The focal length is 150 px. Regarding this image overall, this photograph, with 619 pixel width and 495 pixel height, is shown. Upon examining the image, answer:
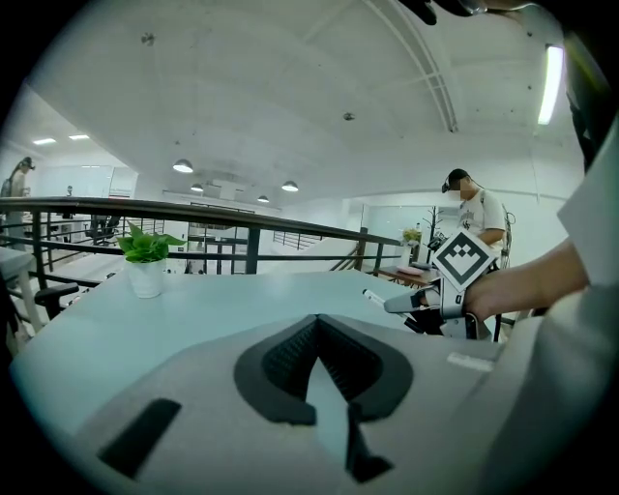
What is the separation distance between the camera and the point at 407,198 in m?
3.977

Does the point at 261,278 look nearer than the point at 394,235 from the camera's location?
Yes

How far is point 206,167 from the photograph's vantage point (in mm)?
4682

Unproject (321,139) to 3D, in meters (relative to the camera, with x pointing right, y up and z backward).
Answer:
(0.187, 2.902, -3.517)

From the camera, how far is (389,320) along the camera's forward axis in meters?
0.362

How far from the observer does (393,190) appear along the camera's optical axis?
299.9 cm

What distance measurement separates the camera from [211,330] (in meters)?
0.230

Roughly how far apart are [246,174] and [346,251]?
5326 millimetres

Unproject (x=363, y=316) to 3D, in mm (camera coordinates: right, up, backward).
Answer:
(138, -206, -381)

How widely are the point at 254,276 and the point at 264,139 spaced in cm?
448.5

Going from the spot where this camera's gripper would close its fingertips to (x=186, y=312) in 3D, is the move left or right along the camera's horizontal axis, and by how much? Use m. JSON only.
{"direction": "left", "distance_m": 0.301}

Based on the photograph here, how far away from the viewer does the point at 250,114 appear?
255.4 centimetres

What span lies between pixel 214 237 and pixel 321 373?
7.365 m

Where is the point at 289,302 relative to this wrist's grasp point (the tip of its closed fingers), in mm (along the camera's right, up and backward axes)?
(-83, -119, -308)

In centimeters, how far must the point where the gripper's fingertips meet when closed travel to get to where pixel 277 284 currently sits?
46.6

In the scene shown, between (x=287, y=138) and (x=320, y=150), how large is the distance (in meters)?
1.055

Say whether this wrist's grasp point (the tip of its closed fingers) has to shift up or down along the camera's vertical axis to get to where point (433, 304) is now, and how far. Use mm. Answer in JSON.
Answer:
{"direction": "down", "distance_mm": 33}

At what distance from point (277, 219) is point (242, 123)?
386.2cm

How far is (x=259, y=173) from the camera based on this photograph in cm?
556.0

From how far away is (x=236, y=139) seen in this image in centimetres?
340.8

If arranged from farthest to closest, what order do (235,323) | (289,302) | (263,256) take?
(263,256)
(289,302)
(235,323)

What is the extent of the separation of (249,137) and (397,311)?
4.918m

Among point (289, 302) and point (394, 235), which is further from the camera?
point (394, 235)

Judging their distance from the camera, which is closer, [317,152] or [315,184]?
[317,152]

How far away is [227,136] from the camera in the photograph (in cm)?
322.4

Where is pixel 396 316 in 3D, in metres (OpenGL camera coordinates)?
(0.248, -0.221, -0.387)

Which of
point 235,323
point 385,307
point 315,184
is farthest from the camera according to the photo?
point 315,184
